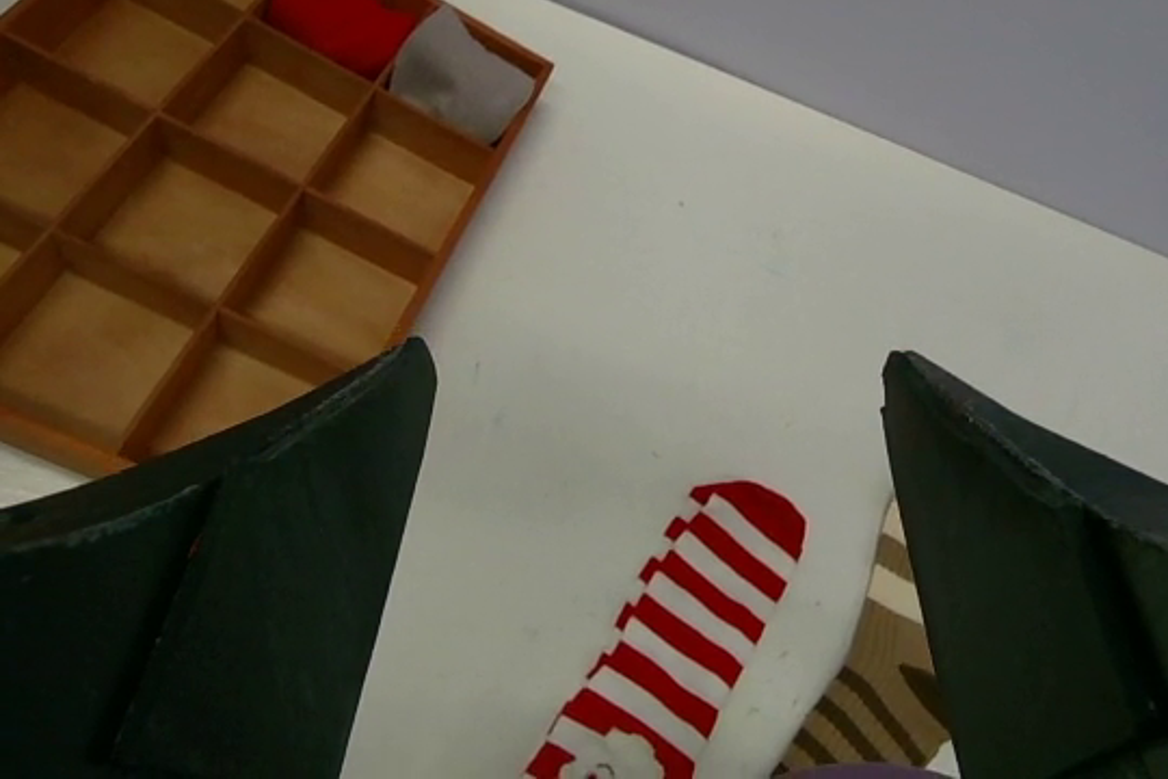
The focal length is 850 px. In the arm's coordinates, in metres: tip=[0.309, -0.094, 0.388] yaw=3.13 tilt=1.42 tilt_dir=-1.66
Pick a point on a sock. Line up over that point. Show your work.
Sock: pixel (641, 719)
Going straight down, the gripper lands at: (350, 612)
Offset right in the picture ≈ 0.162 m
Offset up in the picture ≈ -0.045 m
Picture right, in the arm's axes = (cos(yaw), sin(yaw)) = (cos(3.13), sin(3.13)) = (-1.000, 0.012)
Picture up, in the arm's axes = (-sin(yaw), cos(yaw)) = (-0.012, -1.000)
Move = offset right × picture right + offset up × picture up = 0.162 × (-1.000, 0.012) + (-0.045) × (-0.012, -1.000) = (-0.161, 0.047) m
Target = tip + move = (0.309, -0.094) + (-0.161, 0.047) = (0.148, -0.047) m
Distance to move = √((-0.161)² + 0.047²) = 0.168 m
Lined up to begin with (within 0.02 m)? 0.168 ≥ 0.02, so no
